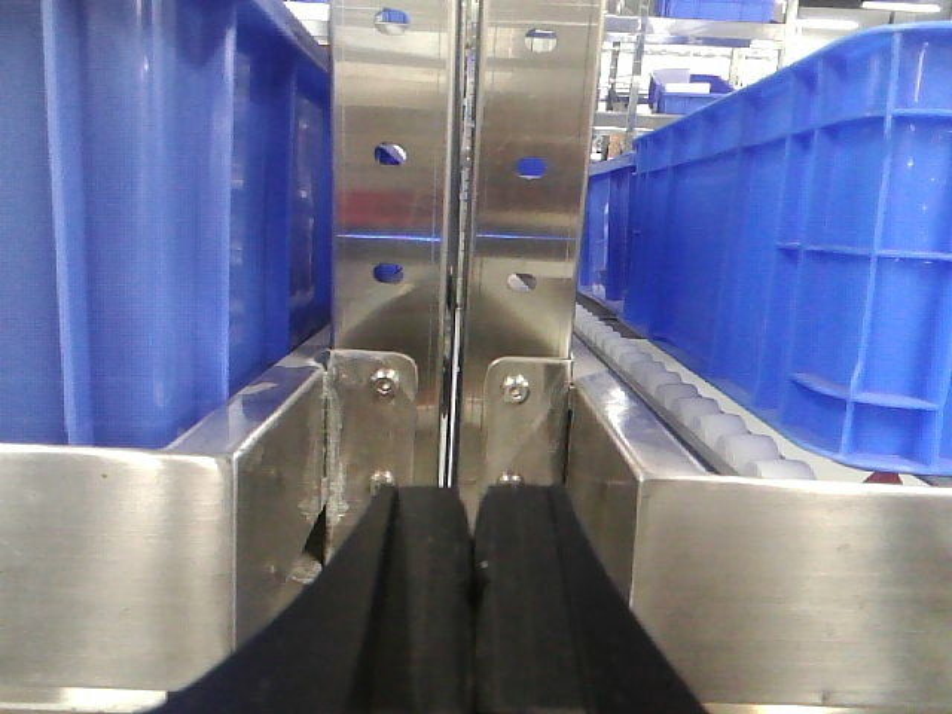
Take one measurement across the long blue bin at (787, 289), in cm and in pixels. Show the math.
Physical size ≈ 16.0 cm
Edge pixels: (787, 69), (787, 433)
Apparent size = 433 - 69 = 364 px
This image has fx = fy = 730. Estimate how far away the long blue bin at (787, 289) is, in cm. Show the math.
Distance from the camera = focal length * physical size / apparent size = 730 * 16.0 / 364 = 32.1 cm
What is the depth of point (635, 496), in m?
0.231
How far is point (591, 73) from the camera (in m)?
0.273
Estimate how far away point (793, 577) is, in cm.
21.3
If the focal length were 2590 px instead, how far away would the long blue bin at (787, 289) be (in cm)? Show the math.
Distance from the camera = focal length * physical size / apparent size = 2590 * 16.0 / 364 = 113.8 cm
